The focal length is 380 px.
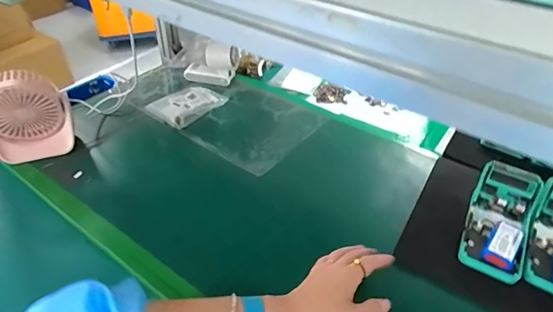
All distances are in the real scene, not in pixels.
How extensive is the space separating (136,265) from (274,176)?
1.090 ft

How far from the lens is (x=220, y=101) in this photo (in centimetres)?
78.3

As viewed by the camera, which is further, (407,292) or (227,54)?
(227,54)

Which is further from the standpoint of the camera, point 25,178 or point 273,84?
point 273,84

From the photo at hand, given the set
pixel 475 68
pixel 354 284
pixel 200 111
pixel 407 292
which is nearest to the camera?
pixel 475 68

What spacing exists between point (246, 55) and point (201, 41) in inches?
4.26

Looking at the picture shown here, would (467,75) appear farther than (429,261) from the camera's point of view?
No

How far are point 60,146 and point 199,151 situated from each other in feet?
0.777

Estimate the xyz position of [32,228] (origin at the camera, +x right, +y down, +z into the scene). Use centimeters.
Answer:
(-41.3, 12.2, 63.7)

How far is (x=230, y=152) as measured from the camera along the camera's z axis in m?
0.686

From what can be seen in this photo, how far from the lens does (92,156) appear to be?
2.128 ft

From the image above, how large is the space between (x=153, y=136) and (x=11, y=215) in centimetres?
26.9

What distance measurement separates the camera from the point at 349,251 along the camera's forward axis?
18.79 inches

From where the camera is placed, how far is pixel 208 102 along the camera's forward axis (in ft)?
2.516

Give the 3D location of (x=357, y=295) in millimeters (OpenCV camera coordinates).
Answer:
(90, 155, 418)

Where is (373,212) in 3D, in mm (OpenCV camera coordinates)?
(197, 114, 762)

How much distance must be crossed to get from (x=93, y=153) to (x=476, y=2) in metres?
0.640

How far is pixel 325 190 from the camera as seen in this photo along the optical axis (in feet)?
2.536

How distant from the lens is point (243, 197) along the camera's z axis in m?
0.750

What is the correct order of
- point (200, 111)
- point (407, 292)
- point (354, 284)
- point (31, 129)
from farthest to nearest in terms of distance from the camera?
point (200, 111) > point (31, 129) > point (407, 292) > point (354, 284)

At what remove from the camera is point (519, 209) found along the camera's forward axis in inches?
21.64

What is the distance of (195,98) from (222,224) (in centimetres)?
25.8

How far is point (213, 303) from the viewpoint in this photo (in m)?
0.370
